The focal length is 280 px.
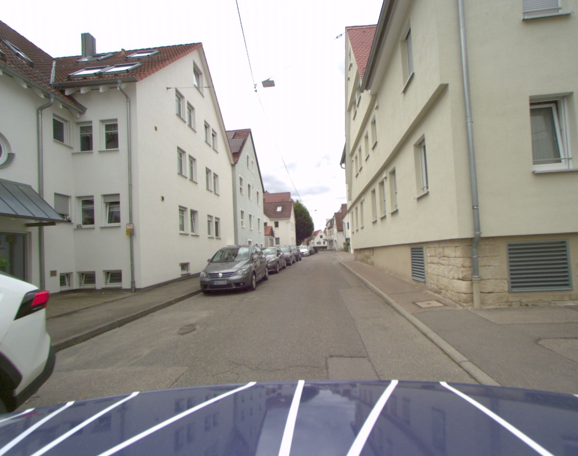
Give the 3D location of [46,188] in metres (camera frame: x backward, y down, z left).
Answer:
(-9.54, -1.25, 7.91)

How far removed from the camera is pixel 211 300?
8737 millimetres

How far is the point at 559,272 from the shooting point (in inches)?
190

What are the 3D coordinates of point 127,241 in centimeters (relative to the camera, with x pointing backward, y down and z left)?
(-1004, 50, 569)

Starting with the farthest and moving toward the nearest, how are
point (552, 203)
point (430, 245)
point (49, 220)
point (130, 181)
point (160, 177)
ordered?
point (160, 177) > point (130, 181) > point (49, 220) > point (430, 245) > point (552, 203)

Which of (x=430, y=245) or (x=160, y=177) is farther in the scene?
(x=160, y=177)

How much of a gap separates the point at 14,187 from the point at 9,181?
0.19 meters

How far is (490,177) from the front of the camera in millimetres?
4970

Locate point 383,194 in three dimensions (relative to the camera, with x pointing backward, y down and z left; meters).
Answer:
(-11.39, -1.35, -3.93)

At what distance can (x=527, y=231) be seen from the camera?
4.81 m

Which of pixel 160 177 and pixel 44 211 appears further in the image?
pixel 160 177

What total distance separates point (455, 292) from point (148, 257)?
9.89m

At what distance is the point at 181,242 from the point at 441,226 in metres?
10.8

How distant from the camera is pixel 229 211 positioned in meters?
19.6

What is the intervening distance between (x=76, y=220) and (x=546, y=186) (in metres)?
13.6

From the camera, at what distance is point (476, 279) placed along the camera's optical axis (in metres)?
4.82

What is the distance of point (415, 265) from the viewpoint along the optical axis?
764 cm

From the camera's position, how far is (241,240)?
2184 centimetres

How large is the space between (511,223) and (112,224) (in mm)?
13798

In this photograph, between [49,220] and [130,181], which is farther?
[130,181]

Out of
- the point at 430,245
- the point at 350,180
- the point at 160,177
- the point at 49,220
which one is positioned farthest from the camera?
the point at 350,180

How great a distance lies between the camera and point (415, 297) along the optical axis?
22.6 ft

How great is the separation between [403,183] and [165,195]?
30.6 feet
